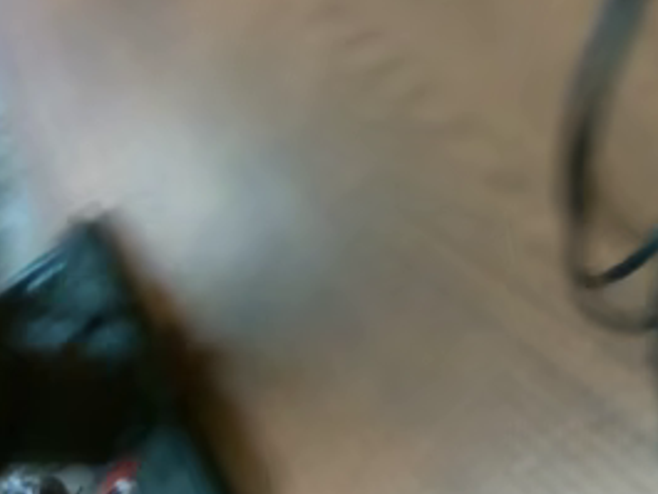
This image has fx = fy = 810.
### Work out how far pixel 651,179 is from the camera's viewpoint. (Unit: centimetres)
30.1 centimetres

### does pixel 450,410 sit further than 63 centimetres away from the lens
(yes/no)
No

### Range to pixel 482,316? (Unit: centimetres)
34.0 centimetres

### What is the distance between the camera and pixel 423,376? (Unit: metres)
0.355 metres

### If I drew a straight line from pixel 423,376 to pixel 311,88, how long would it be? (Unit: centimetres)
18.6 centimetres

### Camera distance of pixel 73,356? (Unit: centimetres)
41.2 centimetres

